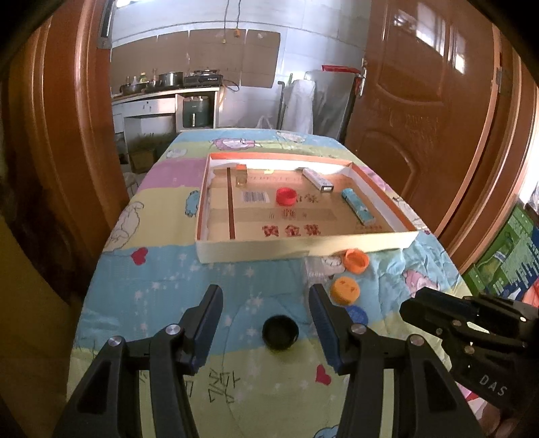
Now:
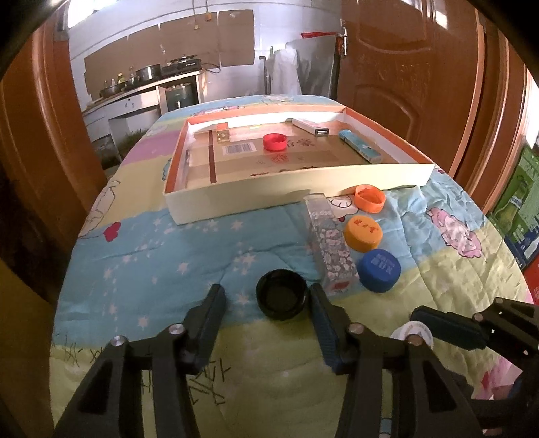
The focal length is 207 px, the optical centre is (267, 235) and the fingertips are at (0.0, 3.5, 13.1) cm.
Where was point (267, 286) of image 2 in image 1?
[270, 326]
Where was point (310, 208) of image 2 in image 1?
[308, 268]
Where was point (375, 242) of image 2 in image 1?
[352, 300]
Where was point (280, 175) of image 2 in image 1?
[287, 239]
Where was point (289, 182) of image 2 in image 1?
[294, 245]
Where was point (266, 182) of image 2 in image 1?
[276, 244]
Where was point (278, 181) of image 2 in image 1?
[285, 244]
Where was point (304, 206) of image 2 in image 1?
[303, 264]
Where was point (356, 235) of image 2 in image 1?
[339, 293]
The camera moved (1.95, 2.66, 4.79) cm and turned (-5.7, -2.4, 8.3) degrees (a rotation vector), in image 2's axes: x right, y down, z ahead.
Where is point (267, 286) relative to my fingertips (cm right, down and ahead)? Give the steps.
In image 1: (270, 326)
Lens distortion: too large to triangulate
Depth by eye: about 12.1 cm
Right of the camera = (x - centre x) * depth / focal length = (267 - 267) * 12.1 / 207 = 0.0 cm
Down from the camera = (y - centre y) * depth / focal length = (286 - 235) * 12.1 / 207 = 3.0 cm
From the fingertips = (right, down, depth) - fingertips = (0.0, 3.0, 12.1) - (0.0, 3.5, 13.1) = (0.0, -0.5, -1.0) cm
If I closed now, would that point be between the fingertips? yes
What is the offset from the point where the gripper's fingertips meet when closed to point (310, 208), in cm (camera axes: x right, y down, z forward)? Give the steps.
In image 1: (308, 268)
Lens distortion: small
Corrected for the turn = (308, 268) rotated by (5.7, 2.4, -8.3) degrees = (320, 241)
Disparity in y = 241 - 208 = 33 px
Pixels from centre = 241 - 235 = 6 px
Depth = (focal length * move down - pixels from centre * move ahead) / disparity = (207 * 2.66 - 6 * 4.79) / 33 = (550.62 - 28.74) / 33 = 521.88 / 33 = 15.8 cm
Right of the camera = (x - centre x) * depth / focal length = (310 - 267) * 15.8 / 207 = 3.3 cm
Down from the camera = (y - centre y) * depth / focal length = (208 - 235) * 15.8 / 207 = -2.1 cm
From the fingertips = (right, down, depth) - fingertips = (3.3, -2.1, 15.8) - (0.0, 3.5, 13.1) = (3.3, -5.6, 2.7) cm
If I closed now, would that point be between the fingertips? no
